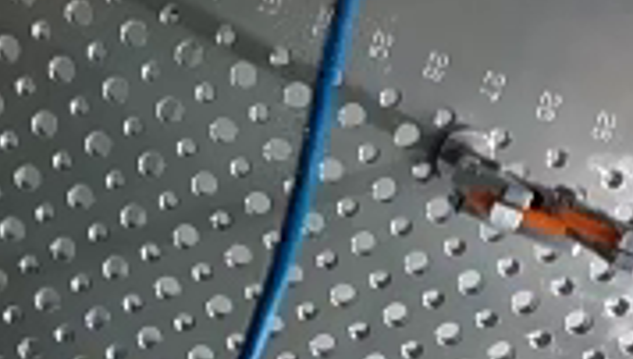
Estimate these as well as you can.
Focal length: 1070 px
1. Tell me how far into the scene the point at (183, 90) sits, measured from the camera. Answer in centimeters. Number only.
37.2
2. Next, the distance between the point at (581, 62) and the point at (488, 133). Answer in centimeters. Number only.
3.7
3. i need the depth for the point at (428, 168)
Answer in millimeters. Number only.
380
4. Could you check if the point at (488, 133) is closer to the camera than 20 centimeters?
Nope.
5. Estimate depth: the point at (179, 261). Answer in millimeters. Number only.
379
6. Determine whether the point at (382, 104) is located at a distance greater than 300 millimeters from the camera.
Yep.
